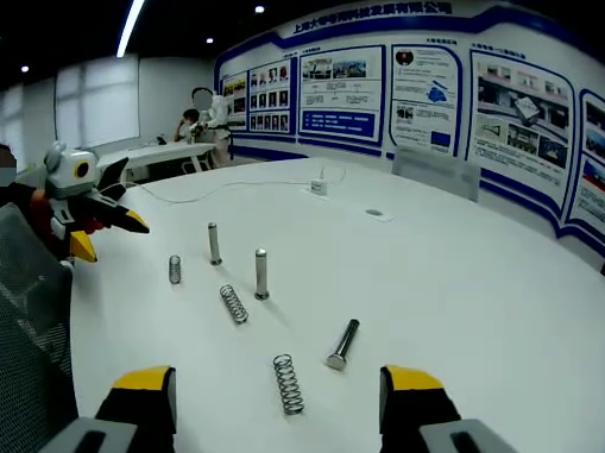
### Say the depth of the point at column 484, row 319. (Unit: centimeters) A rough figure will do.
Maybe 25 centimeters.

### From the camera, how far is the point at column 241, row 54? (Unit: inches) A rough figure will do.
About 136 inches from the camera.

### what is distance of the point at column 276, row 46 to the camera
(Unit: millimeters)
Close to 2880 millimeters.

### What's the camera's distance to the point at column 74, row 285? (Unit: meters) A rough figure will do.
Around 0.24 meters.

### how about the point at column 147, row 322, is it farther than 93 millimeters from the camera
Yes

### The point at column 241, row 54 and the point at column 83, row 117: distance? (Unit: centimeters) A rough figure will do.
My estimate is 295 centimeters.

